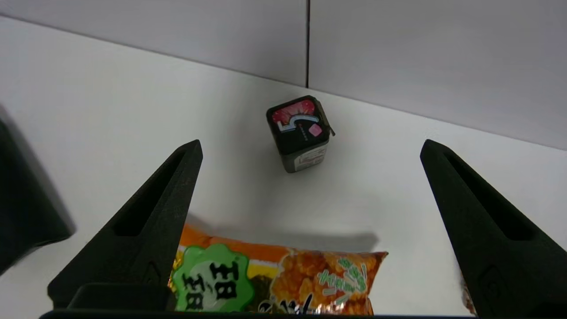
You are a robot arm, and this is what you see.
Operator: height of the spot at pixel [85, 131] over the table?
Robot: Its height is 0 mm.
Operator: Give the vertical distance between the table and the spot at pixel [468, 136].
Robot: Its height is 0 mm.
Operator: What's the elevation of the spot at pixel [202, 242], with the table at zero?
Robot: It's 43 mm up.
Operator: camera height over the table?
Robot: It's 303 mm up.
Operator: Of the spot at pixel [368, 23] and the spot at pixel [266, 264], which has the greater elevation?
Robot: The spot at pixel [368, 23] is higher.
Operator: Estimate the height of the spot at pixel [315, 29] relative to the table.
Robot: Its height is 99 mm.
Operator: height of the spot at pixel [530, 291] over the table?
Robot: It's 226 mm up.
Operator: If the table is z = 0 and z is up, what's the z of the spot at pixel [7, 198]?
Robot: It's 36 mm up.
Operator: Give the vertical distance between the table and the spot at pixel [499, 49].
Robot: It's 121 mm up.
